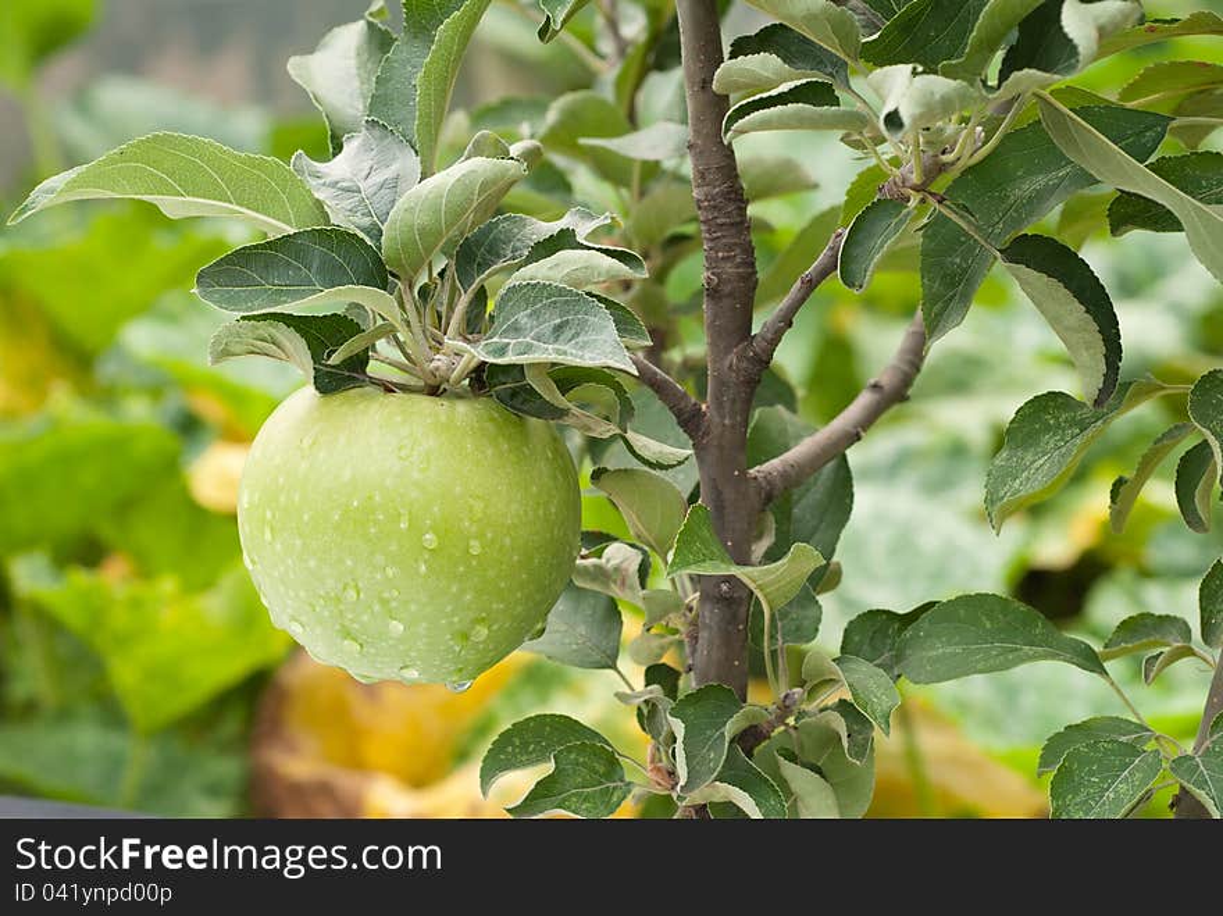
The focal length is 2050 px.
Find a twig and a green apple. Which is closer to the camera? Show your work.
Twig: at (845, 421), depth ~ 55.6 cm
Green apple: at (407, 530), depth ~ 46.6 cm
Depths: 46.6 < 55.6
Closer to the camera: green apple
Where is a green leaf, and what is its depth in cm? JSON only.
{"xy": [186, 184], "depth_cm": 46.6}
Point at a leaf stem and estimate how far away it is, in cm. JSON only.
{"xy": [997, 134], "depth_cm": 46.1}
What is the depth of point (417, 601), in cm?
47.4
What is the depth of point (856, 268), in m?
0.459
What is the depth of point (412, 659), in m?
0.488
